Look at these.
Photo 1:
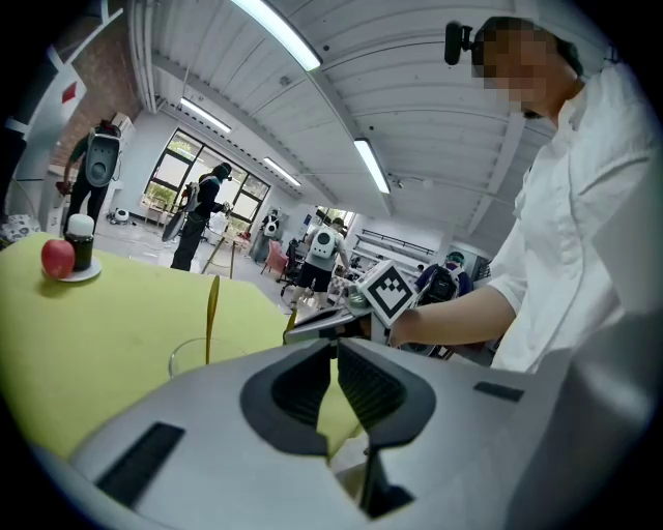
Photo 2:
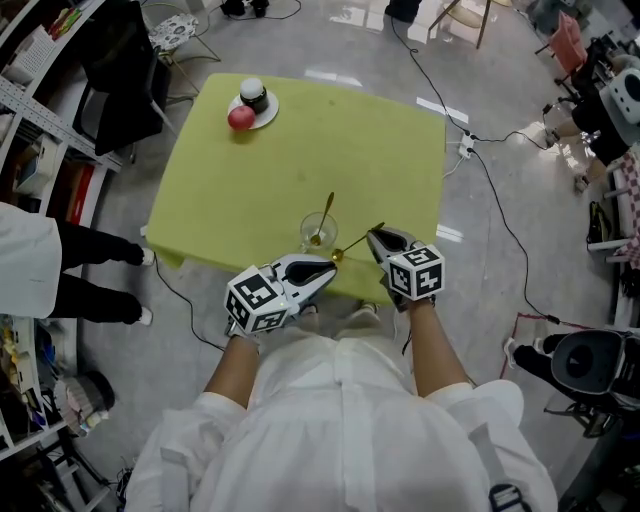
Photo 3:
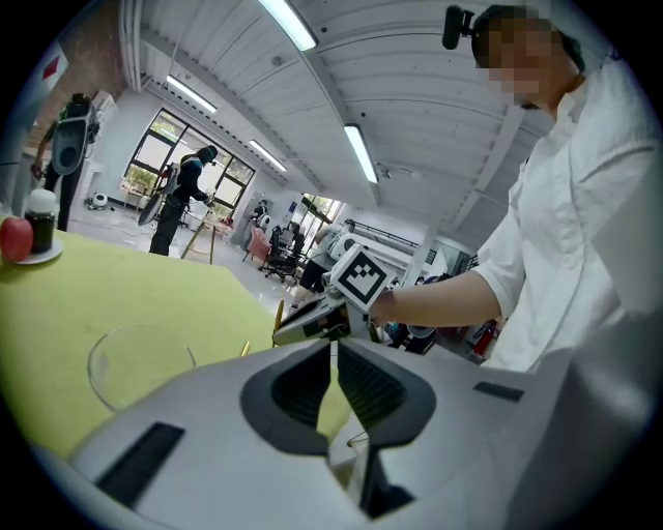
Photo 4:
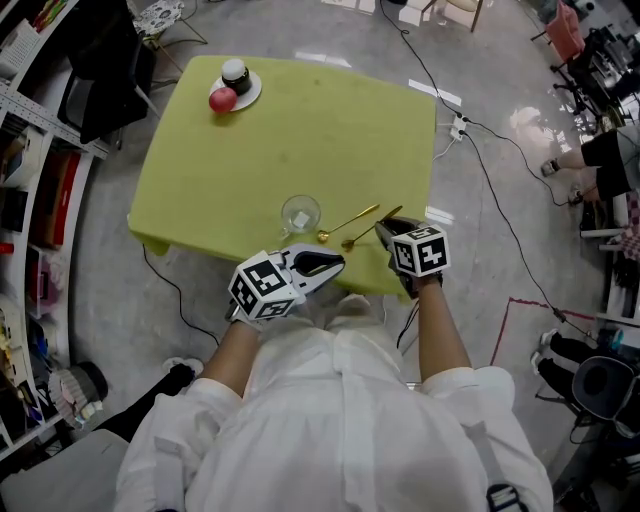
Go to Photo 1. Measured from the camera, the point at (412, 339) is 21 cm away.
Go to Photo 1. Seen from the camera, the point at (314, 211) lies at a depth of 465 cm.
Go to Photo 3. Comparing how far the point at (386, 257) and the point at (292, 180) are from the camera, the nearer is the point at (386, 257).
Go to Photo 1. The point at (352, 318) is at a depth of 20 cm.
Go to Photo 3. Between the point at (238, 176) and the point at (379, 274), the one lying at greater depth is the point at (238, 176).
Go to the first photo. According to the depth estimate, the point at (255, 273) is 340 cm from the camera.
